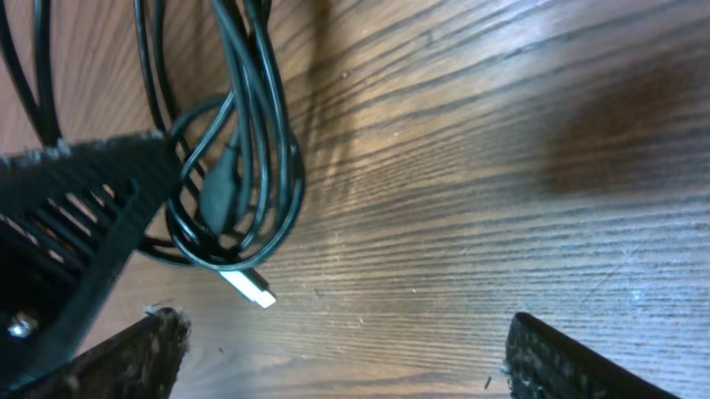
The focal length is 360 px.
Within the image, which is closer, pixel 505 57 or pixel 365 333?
pixel 505 57

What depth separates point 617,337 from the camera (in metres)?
0.126

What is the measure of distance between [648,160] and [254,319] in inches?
9.35

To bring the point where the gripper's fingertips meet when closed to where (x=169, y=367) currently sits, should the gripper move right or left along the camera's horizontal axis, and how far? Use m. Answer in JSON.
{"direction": "left", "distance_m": 0.043}

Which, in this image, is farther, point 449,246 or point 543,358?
point 449,246

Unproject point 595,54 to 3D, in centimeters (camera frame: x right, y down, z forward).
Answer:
(6.9, -4.1, 10.1)

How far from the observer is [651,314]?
11.7 cm

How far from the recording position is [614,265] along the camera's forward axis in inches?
4.65

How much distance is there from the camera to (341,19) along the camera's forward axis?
138mm

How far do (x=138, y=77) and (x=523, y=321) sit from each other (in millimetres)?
247

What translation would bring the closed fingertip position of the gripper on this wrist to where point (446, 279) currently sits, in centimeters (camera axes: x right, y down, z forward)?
(4.1, 0.1, 6.1)

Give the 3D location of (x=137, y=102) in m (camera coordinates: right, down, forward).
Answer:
(-0.141, -0.063, 0.235)

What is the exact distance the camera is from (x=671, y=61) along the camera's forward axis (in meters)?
0.093

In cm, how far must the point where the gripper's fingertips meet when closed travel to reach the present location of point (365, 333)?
10.9

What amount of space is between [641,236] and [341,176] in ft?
0.368

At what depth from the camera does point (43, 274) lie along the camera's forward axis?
110mm

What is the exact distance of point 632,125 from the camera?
0.102 m

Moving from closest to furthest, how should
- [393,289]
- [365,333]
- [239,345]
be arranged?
[393,289] → [365,333] → [239,345]

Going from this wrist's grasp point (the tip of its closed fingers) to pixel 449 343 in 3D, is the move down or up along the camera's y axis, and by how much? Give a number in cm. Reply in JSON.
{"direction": "down", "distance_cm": 3.3}

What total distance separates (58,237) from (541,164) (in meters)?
0.157

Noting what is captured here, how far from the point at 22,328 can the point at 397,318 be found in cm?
14.2

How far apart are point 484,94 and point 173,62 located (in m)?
0.170

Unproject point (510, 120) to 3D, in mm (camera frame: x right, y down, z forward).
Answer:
(53, -26, 119)

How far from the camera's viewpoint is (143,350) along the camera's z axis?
0.074 metres

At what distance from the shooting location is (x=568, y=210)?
0.392 feet

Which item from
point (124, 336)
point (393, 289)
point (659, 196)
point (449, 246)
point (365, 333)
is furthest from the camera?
point (365, 333)

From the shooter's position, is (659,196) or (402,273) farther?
(402,273)
